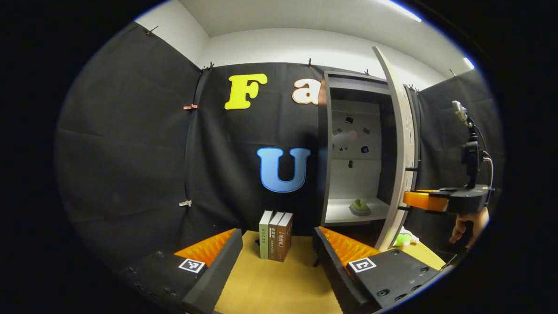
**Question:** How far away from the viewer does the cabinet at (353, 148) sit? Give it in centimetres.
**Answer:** Roughly 77.8 centimetres.

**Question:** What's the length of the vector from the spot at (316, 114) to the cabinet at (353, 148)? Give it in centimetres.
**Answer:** ~34.4 centimetres

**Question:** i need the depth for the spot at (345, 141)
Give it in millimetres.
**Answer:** About 788 millimetres from the camera.

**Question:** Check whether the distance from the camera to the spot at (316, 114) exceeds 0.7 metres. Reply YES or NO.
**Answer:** YES

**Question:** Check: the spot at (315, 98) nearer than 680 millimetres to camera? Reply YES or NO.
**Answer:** NO

